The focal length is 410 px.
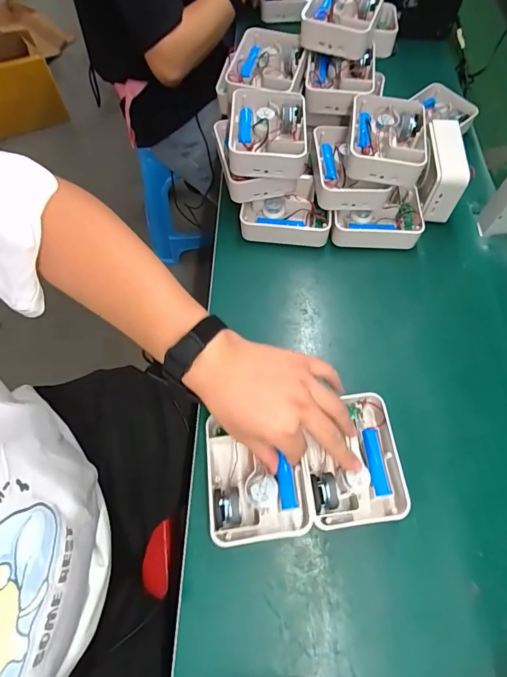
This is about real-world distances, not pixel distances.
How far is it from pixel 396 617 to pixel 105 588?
0.32 metres

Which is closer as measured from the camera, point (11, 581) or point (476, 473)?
point (11, 581)

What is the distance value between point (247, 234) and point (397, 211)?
0.736 ft

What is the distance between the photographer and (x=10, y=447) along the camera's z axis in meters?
0.36

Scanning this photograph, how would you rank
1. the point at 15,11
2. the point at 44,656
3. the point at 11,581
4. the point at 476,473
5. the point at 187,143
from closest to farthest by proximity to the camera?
the point at 11,581
the point at 44,656
the point at 476,473
the point at 187,143
the point at 15,11

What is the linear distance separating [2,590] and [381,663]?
13.22 inches

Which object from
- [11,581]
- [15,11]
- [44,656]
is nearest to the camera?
[11,581]

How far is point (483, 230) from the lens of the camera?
0.58 meters

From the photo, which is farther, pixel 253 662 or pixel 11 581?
pixel 253 662

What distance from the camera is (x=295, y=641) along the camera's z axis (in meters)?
0.41

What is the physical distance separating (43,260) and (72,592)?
0.32m

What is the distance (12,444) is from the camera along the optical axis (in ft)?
1.18

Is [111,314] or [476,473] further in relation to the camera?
[476,473]

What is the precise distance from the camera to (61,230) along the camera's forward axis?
40.1cm

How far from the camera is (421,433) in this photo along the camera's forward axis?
1.626ft

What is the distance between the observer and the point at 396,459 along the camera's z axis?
1.426 feet

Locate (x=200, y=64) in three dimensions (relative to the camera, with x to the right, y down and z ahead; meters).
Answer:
(-0.106, -0.552, 0.789)

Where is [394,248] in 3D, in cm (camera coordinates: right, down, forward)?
(21.0, -13.3, 57.9)

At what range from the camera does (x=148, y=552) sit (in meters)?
0.62

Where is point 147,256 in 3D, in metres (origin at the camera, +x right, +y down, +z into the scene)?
(-0.106, -0.084, 0.413)

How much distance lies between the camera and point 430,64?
0.77 metres

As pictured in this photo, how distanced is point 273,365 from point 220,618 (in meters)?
0.25

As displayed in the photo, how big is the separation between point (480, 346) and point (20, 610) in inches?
22.31
